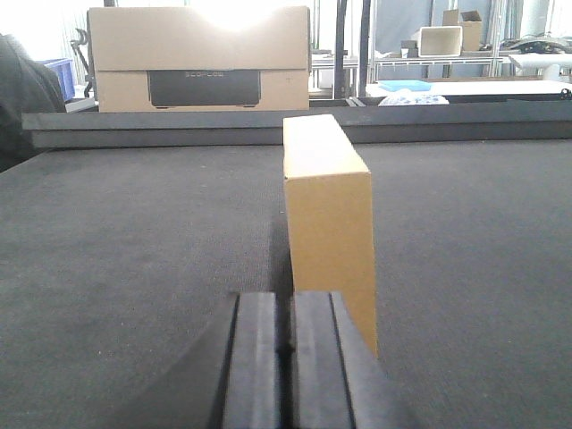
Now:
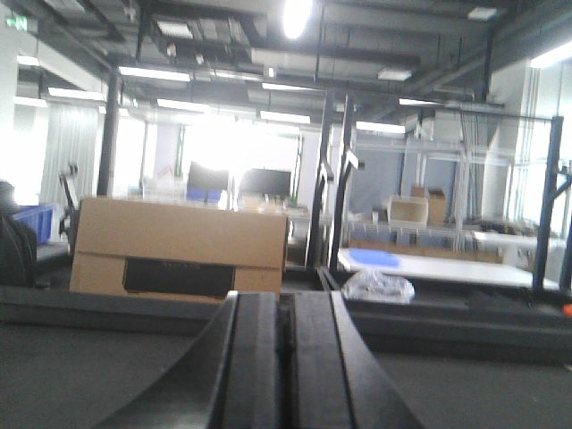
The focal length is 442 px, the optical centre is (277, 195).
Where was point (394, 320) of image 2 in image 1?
[430, 107]
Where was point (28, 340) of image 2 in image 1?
[70, 158]
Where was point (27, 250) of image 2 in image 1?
[51, 89]
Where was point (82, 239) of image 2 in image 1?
[99, 55]
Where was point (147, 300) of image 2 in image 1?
[176, 113]
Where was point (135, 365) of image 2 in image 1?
[175, 165]
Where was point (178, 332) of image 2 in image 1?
[212, 141]
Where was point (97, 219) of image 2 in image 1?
[110, 33]
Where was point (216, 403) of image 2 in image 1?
on the gripper
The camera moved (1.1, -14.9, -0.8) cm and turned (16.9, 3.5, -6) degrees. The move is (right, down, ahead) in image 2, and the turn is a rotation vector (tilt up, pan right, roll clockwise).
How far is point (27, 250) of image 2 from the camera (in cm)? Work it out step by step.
Same point in image 1: (51, 89)
Lens distortion: small
Corrected for the turn = (51, 89) rotated by (-16.9, -3.5, 6) degrees = (30, 196)
Shift in y = 196 - 250 = -54 px
Pixels from centre = 196 - 195 = 1 px
Depth = (focal length · move down - pixels from centre · move ahead) / shift = (442 · (-14.9) - 1 · (-0.8)) / (-54) = (-6585.8 - (-0.8)) / (-54) = -6585 / (-54) = 121.9 cm
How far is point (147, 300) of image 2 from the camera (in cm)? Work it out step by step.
Same point in image 1: (176, 113)
Lens distortion: small
Corrected for the turn = (176, 113) rotated by (-16.9, -3.5, 6) degrees = (151, 232)
Shift in y = 232 - 300 = -68 px
Pixels from centre = 232 - 195 = 37 px
Depth = (focal length · move down - pixels from centre · move ahead) / shift = (442 · (-14.9) - 37 · (-0.8)) / (-68) = (-6585.8 - (-29.6)) / (-68) = -6556.2 / (-68) = 96.4 cm
